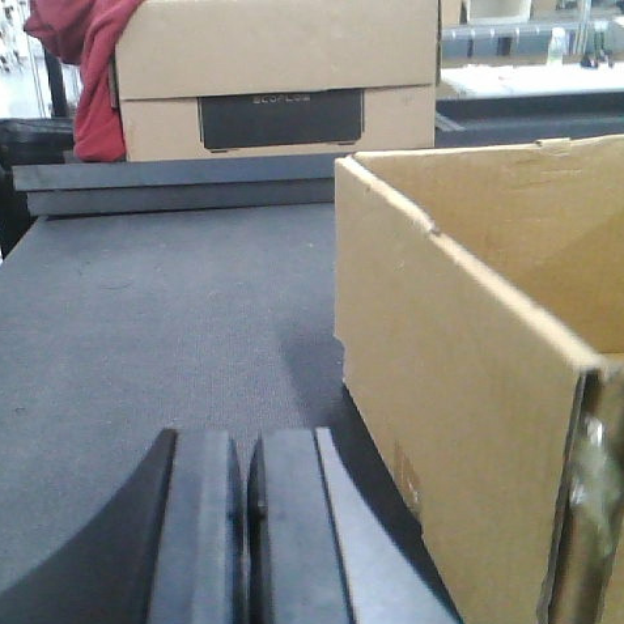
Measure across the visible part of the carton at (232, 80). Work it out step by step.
Physical span ~ 45.9 cm
Edges: (117, 80), (434, 80)
Span in the image = 434 - 117 = 317 px
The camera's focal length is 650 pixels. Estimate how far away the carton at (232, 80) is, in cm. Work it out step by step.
Distance = focal length * physical span / span in the image = 650 * 45.9 / 317 = 94.1 cm
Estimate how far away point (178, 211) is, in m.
0.981
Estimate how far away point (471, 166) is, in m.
0.486
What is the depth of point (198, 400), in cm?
53.4
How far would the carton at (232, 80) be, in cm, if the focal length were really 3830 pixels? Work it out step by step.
Distance = focal length * physical span / span in the image = 3830 * 45.9 / 317 = 554.6 cm
